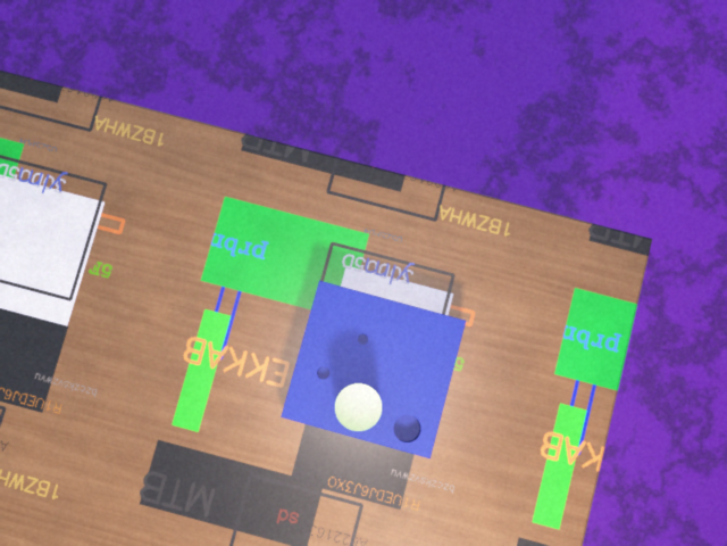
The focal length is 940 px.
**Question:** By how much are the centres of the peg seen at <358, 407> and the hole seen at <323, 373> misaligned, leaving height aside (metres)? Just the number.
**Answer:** 0.040

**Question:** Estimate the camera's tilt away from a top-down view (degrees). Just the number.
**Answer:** 7

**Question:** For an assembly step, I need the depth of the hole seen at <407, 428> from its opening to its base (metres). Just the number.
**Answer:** 0.020

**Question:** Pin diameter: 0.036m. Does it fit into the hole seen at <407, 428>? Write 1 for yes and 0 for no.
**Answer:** 0

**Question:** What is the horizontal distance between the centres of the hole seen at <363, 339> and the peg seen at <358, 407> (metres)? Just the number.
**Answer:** 0.056

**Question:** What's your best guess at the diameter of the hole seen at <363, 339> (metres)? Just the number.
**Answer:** 0.009

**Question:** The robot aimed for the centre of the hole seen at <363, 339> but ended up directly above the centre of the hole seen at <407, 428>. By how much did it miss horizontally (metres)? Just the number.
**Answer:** 0.082

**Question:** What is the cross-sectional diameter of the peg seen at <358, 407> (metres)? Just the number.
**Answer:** 0.036

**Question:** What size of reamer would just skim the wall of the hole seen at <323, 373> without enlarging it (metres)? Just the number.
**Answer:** 0.011

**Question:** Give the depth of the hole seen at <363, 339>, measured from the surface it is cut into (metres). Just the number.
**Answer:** 0.006

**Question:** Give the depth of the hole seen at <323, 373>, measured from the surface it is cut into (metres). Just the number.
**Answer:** 0.008

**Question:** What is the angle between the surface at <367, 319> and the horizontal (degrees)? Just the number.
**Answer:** 0

